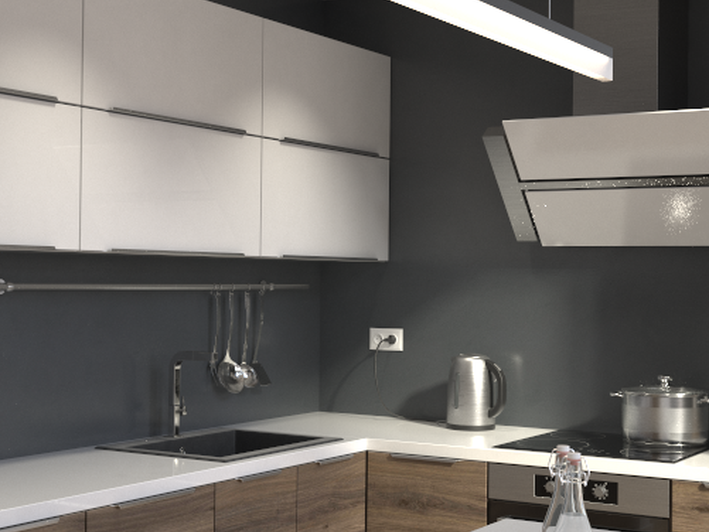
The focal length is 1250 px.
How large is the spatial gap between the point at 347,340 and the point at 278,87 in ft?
3.84

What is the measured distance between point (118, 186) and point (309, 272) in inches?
58.2

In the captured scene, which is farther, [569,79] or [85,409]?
[569,79]

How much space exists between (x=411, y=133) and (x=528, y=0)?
67 centimetres

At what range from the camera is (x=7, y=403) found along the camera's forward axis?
3.68m

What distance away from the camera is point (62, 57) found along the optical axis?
3419 millimetres

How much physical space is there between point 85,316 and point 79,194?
1.91 ft

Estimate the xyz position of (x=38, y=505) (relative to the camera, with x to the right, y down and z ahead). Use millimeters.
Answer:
(-740, 563, 2977)

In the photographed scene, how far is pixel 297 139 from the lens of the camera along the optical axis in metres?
4.32

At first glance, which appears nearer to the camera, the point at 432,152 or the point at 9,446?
the point at 9,446

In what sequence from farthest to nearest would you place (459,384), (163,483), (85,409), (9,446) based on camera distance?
1. (459,384)
2. (85,409)
3. (9,446)
4. (163,483)

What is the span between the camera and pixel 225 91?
4011 millimetres

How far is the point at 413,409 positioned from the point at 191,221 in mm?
1362

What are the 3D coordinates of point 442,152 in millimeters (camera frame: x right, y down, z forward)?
(333, -432, 4750)

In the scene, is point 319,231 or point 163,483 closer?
point 163,483

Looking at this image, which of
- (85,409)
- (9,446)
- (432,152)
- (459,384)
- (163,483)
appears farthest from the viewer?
(432,152)

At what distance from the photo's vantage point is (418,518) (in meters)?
4.10

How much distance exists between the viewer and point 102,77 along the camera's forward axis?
3546 millimetres

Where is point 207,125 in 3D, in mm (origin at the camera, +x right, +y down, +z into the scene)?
(-455, -437, 3912)

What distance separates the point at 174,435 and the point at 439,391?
3.59ft

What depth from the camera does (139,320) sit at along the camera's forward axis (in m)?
4.15

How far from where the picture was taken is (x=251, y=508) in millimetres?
3670

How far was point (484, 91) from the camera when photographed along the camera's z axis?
4.66 m
